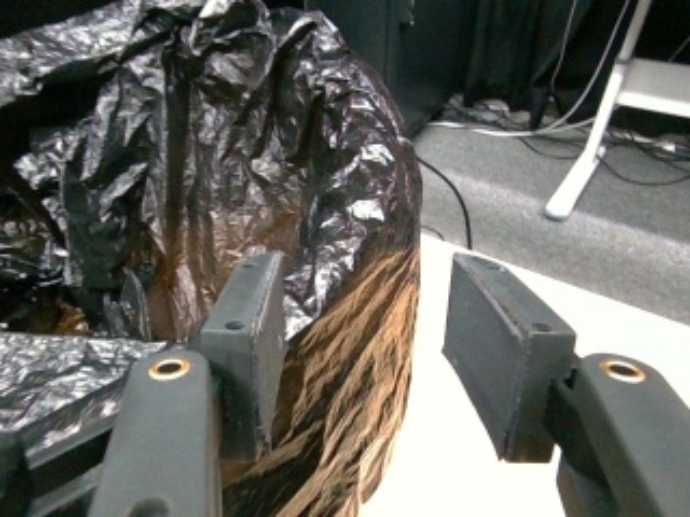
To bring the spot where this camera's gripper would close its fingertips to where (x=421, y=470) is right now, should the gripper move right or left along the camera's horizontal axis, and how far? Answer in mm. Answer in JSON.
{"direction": "right", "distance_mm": 51}

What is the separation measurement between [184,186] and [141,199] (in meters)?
0.03

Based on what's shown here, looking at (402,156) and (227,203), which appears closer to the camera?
(402,156)

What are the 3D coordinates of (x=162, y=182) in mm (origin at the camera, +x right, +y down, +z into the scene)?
(-104, -44, 263)

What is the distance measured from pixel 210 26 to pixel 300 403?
214mm

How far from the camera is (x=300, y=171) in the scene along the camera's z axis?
246 mm

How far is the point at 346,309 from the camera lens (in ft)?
0.42

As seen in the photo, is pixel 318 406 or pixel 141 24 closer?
pixel 318 406

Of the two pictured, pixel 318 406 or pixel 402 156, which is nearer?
pixel 318 406

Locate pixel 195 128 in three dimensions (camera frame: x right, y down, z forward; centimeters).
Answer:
(-8.9, -7.7, 27.3)

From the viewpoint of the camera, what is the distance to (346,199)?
0.497ft

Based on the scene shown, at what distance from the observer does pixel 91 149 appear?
0.24 m

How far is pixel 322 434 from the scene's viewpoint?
13.1 centimetres

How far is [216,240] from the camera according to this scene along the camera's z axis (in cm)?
26.8

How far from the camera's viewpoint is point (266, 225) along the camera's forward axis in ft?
0.87

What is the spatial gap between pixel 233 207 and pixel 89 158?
80 millimetres

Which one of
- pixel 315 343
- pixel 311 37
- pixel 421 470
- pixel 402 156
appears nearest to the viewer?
pixel 315 343

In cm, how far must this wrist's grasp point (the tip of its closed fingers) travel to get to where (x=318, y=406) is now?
3.8

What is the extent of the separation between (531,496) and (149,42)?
0.37 meters

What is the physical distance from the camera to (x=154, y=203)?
0.870 feet

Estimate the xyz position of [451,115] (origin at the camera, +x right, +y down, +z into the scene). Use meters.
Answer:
(0.450, -0.607, 1.998)

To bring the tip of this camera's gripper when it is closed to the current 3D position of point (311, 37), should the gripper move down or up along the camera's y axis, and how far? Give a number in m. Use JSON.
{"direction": "up", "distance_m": 0.123}

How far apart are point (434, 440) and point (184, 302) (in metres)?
0.21

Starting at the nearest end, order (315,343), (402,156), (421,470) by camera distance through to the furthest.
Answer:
(315,343) → (402,156) → (421,470)

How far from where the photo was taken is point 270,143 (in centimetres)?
25.9

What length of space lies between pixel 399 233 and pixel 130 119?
7.12 inches

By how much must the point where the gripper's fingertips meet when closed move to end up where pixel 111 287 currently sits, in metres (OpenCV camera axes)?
(-0.122, 0.008, 0.117)
